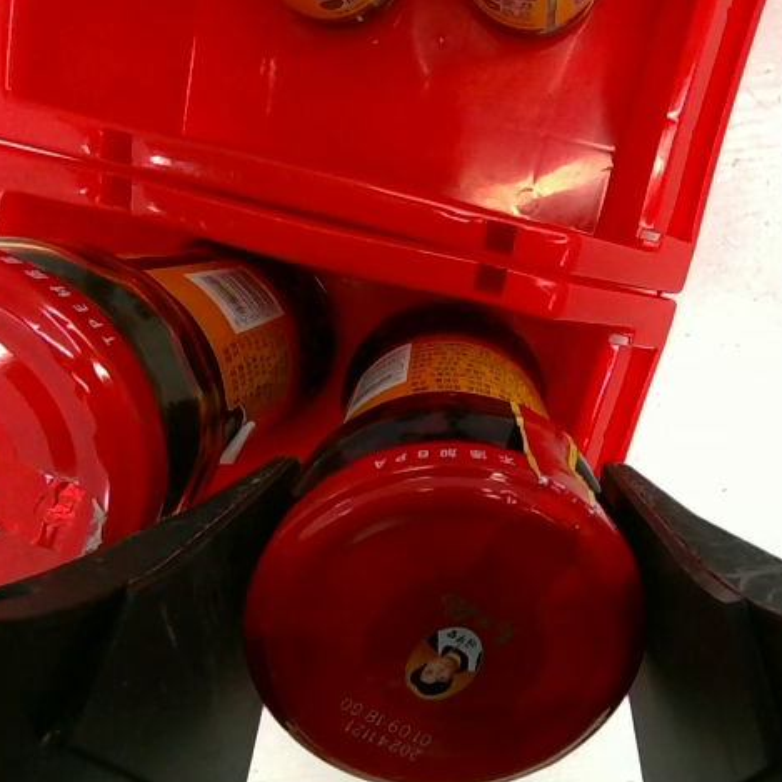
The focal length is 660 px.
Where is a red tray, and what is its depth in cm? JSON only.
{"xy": [551, 155], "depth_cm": 21.3}
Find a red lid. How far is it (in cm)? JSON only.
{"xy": [59, 437], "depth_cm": 10.1}
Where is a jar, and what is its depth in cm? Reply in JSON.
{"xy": [444, 606], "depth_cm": 9.6}
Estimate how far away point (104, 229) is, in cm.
15.7
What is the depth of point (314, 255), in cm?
15.1
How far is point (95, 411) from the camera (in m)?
0.101
